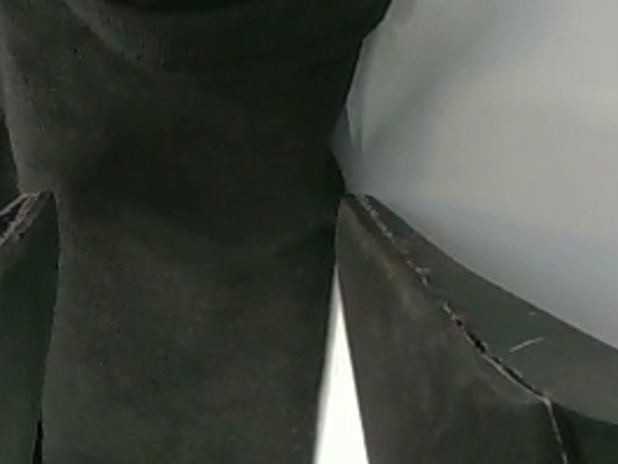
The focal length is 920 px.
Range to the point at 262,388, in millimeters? The point at 262,388 sits about 159 mm away.
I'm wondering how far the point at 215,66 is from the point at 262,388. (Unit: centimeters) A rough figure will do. Straight line: 6 cm.
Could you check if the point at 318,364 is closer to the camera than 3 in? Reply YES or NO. NO
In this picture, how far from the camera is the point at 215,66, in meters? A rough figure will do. That's 0.12 m.
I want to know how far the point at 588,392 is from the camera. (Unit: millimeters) I'd estimate 79 mm.
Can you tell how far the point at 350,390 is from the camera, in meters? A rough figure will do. It's 0.16 m away.
